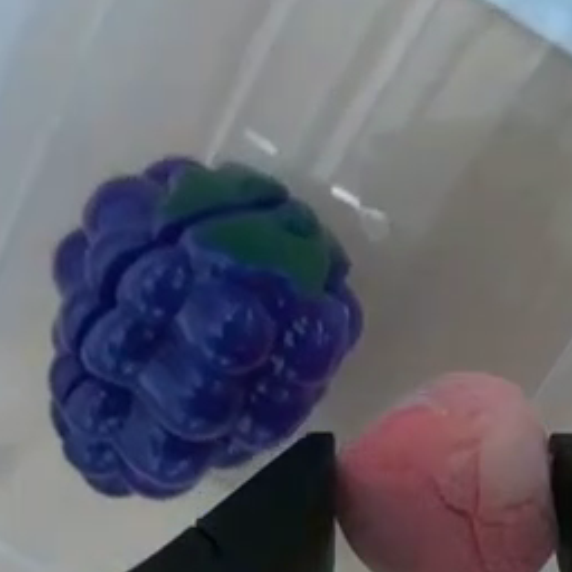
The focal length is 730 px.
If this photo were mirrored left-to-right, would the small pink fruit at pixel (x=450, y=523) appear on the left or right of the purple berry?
left
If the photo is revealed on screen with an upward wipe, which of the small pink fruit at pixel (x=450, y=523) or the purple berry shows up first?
the small pink fruit
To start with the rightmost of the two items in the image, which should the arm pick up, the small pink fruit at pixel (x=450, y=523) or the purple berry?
the small pink fruit
